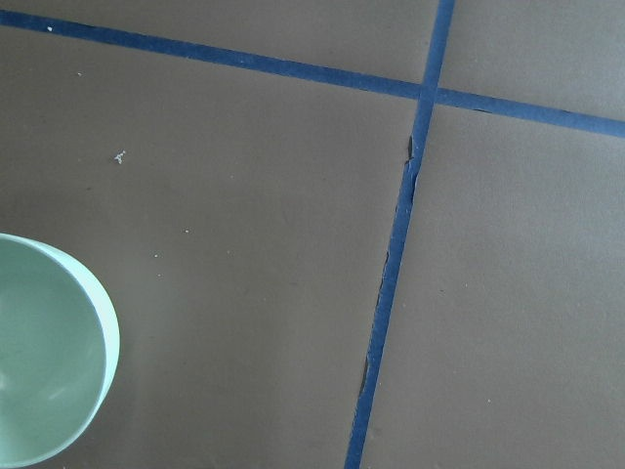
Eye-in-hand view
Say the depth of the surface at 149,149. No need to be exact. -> 30 cm
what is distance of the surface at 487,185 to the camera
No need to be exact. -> 29 cm
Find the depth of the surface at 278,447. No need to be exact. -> 31 cm
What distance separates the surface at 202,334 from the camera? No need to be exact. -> 30 cm
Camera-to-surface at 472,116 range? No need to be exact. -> 29 cm
